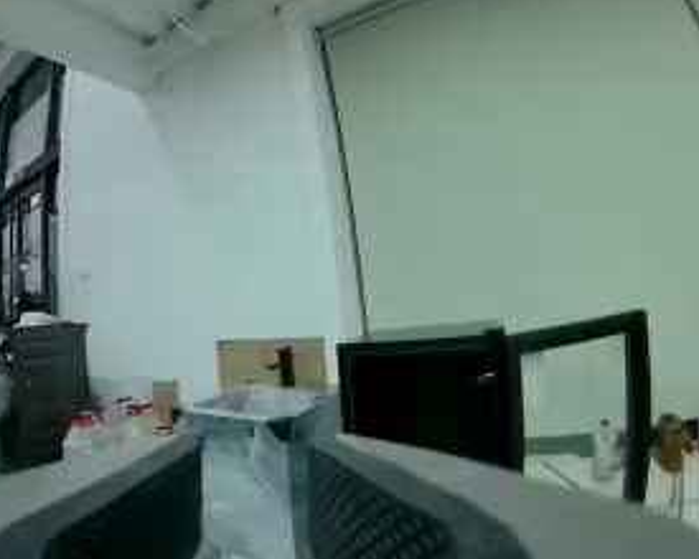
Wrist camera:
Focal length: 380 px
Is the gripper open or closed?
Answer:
The gripper is open, with a clear gap between its two fingers.
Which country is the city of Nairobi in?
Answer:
Kenya
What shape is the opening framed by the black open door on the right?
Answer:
Roughly rectangular
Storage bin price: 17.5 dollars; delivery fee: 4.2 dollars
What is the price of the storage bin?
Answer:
The storage bin costs 17.5 dollars.
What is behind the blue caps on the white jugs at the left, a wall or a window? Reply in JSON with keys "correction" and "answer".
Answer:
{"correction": "The caps are red, not blue.", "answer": "a wall"}
Please verify whether the lens is less than 3 meters from the point at (555, 74). Yes or no?
Answer:
yes
